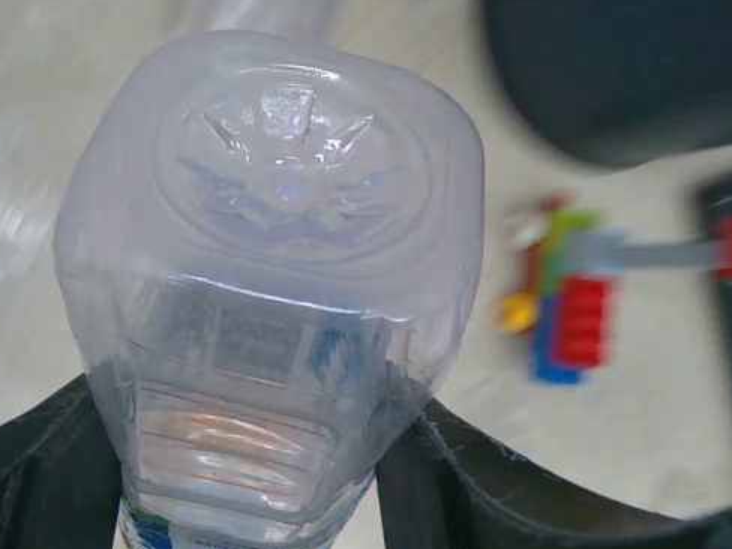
As for pixel column 719, row 410 and pixel column 554, row 312, the farther away is pixel column 719, row 410.
Depth comparison of pixel column 522, row 224 and pixel column 698, row 330: the farther is pixel column 698, row 330.
From the lens, pixel column 563, row 267 is about 478mm away.
In camera coordinates, pixel column 488, row 23 has a depth of 491mm.
Measured from the camera, pixel column 644, row 228 is 566mm away.
Going straight from pixel column 488, row 23 to pixel column 698, row 330 covers 322mm.
